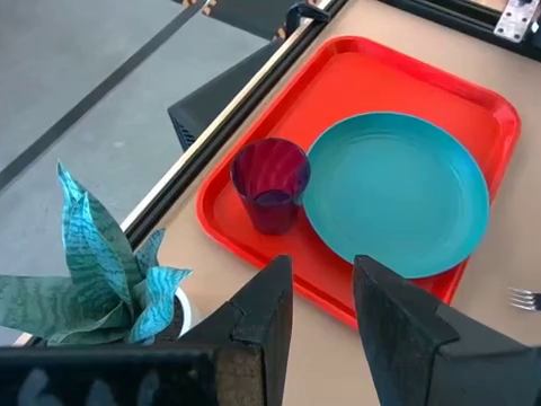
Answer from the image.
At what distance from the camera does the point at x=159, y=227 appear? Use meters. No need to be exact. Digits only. 0.53
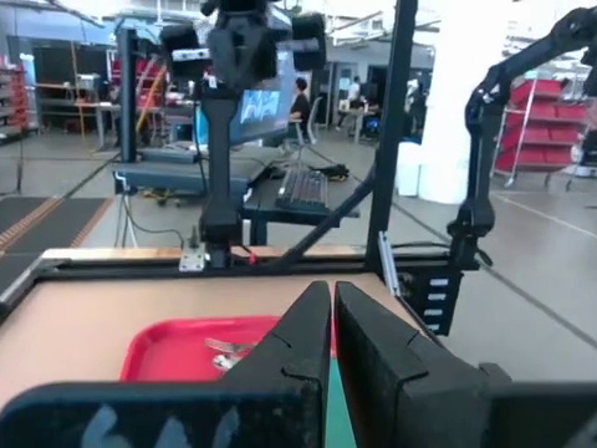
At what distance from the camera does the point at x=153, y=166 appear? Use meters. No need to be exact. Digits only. 1.33
